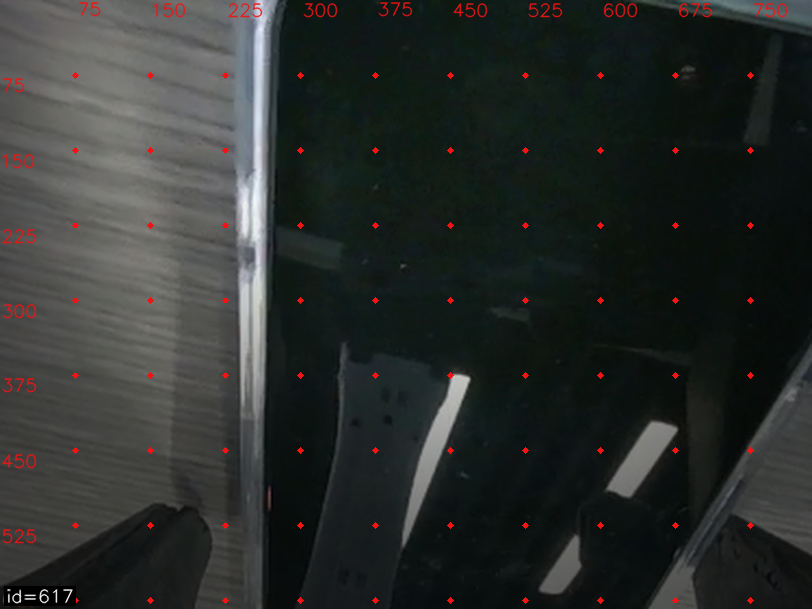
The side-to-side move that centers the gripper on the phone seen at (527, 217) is 11 millimetres right.
